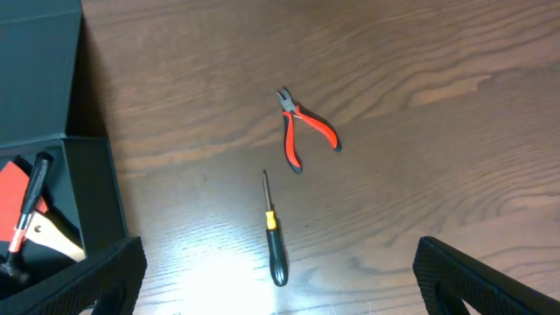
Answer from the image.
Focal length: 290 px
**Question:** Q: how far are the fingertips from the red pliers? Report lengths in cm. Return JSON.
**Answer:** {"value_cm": 28.7}

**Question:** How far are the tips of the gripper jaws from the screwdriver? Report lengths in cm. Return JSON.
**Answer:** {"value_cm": 28.8}

